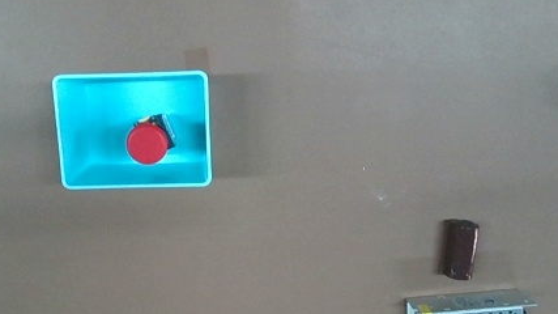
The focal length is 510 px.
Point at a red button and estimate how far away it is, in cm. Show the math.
Location: (145, 140)
Endpoints: (147, 123), (147, 164)
Span in pixels = 164 - 123 = 41 px
True span ≈ 3.8 cm
Distance = focal length * true span / span in pixels = 510 * 3.8 / 41 = 47.3 cm
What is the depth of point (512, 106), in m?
0.530
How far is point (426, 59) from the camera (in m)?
0.522
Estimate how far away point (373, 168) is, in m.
0.546
